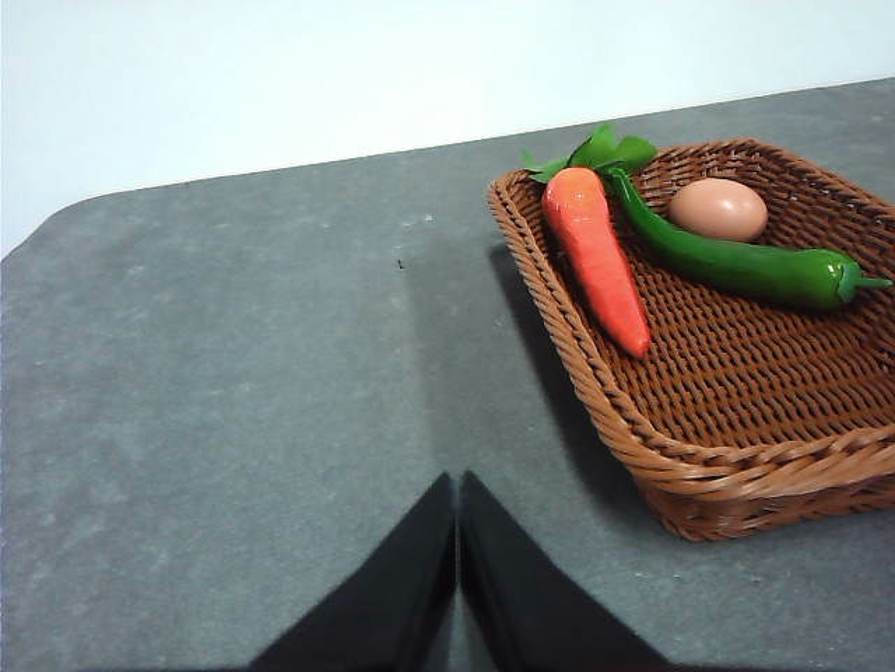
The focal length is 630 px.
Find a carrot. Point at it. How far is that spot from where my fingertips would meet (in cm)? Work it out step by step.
Where the fingertips would meet: pixel (463, 489), depth: about 12.3 cm
Carrot: pixel (600, 255), depth: about 35.5 cm
Forward = object depth - fingertip depth = 35.5 - 12.3 = 23.2 cm
Right of the fingertips: about 7.9 cm
Down from the fingertips: about -7.5 cm
Total distance = sqrt(forward^2 + right^2 + down^2) = sqrt(23.2^2 + 7.9^2 + (-7.5)^2) = 25.6 cm
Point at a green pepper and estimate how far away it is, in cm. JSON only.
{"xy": [727, 261], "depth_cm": 36.1}
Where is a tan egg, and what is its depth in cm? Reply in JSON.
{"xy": [716, 209], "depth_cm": 39.4}
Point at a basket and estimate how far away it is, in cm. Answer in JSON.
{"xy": [727, 464], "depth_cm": 19.3}
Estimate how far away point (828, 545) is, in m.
0.241
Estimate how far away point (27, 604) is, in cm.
25.6
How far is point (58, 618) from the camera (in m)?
0.249
